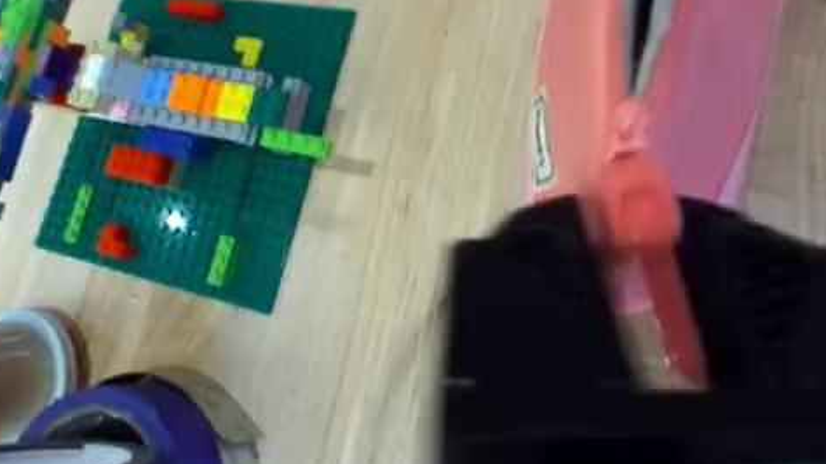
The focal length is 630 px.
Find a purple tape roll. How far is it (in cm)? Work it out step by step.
Pixel: (145, 409)
Opposite edges: (54, 403), (214, 437)
Apparent span = √((214 - 54)² + (437 - 403)²) = 164 px
Real span ≈ 7.1 cm
Depth = focal length × real span / apparent span = 630 × 7.1 / 164 = 27.3 cm
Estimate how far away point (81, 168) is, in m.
0.361
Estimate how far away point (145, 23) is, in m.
0.376
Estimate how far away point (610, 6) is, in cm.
18.9
